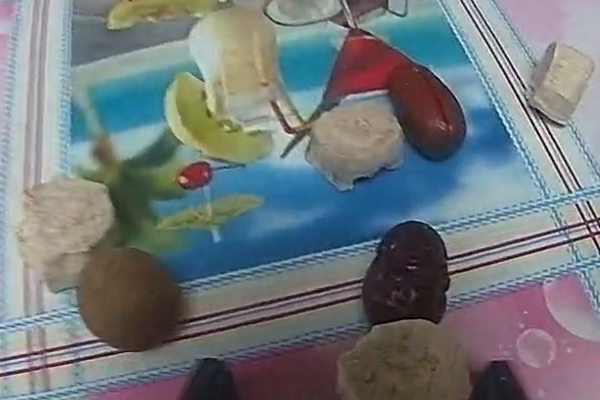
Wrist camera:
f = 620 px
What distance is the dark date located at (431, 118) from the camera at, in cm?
Approximately 15.6 cm.

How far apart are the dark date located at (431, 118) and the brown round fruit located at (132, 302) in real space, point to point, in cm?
Approximately 8.6 cm.

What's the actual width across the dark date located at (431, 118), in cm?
Approximately 1.6 cm.

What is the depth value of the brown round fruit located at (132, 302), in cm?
Approximately 11.9 cm.

